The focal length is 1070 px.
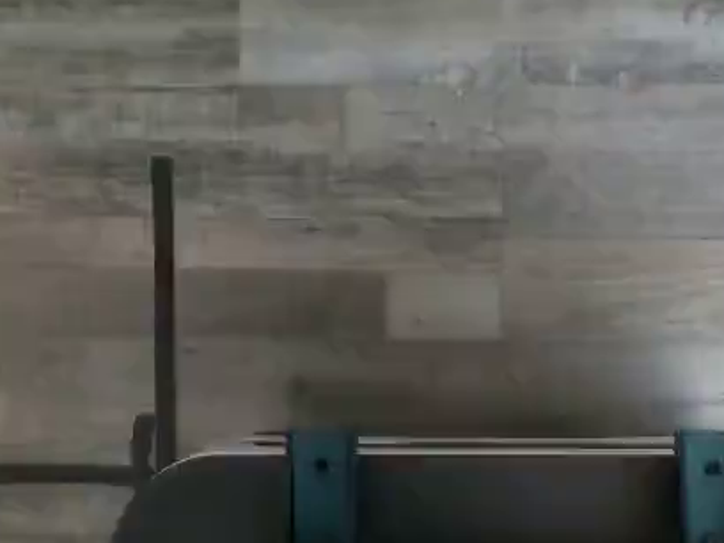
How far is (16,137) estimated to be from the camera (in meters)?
1.029

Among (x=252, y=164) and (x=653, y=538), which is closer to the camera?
(x=653, y=538)

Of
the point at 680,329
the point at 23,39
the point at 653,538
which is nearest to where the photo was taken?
the point at 653,538

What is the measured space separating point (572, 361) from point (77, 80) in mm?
528

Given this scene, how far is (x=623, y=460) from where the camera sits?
25.00 inches

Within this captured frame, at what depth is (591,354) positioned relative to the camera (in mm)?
967

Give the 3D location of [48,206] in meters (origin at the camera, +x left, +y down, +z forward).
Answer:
(0.290, -0.060, 1.024)

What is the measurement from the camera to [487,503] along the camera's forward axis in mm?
641

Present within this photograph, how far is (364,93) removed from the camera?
3.279 ft

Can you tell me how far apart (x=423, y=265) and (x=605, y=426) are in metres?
0.224

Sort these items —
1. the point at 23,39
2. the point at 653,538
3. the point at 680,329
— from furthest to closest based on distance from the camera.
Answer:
the point at 23,39, the point at 680,329, the point at 653,538

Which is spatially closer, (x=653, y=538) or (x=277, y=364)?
(x=653, y=538)

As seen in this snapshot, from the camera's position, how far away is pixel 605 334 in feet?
3.170

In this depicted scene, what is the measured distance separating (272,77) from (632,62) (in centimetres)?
33.4

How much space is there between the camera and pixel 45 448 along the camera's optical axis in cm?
101.4

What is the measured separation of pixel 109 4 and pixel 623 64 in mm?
481

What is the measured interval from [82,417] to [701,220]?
599 mm

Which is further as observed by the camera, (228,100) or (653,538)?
(228,100)

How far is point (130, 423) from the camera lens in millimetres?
1007

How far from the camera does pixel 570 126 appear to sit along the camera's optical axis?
979 mm

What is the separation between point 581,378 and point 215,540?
43.7 centimetres

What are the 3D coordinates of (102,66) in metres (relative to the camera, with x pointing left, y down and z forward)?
(0.240, -0.190, 1.024)

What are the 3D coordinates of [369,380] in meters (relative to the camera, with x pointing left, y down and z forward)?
(-0.007, 0.101, 0.986)
